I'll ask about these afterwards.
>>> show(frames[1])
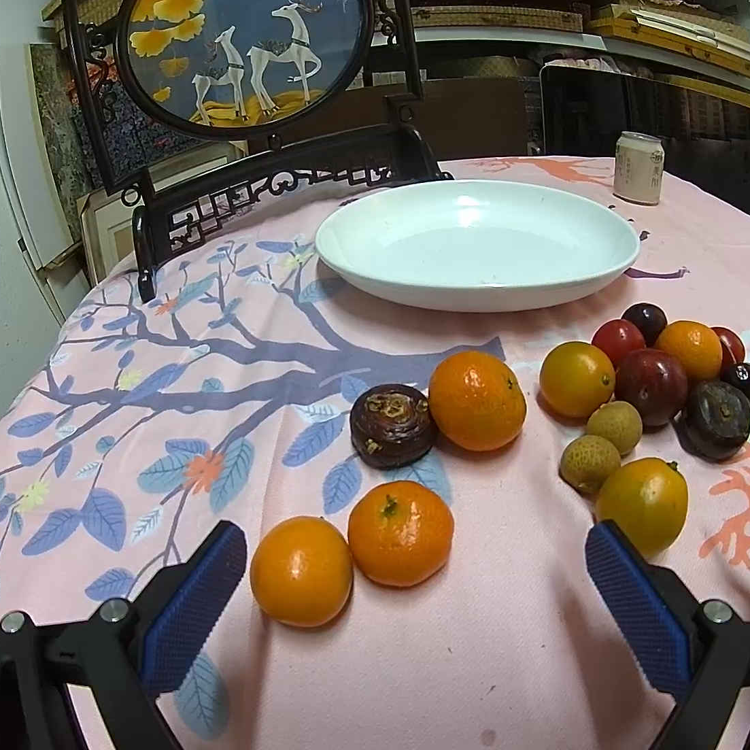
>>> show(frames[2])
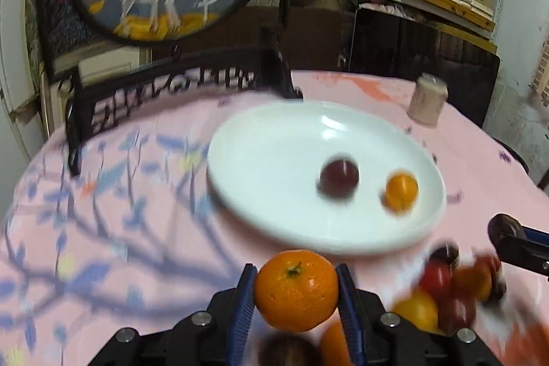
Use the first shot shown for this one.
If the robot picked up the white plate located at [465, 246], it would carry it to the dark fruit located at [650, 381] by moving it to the right in the frame.
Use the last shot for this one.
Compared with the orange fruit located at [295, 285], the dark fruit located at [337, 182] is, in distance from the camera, farther.
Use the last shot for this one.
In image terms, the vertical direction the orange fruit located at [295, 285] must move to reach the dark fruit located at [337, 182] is up.
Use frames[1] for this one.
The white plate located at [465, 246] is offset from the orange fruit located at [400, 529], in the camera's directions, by 4.8cm to the right, 17.5cm up and 20.2cm forward.
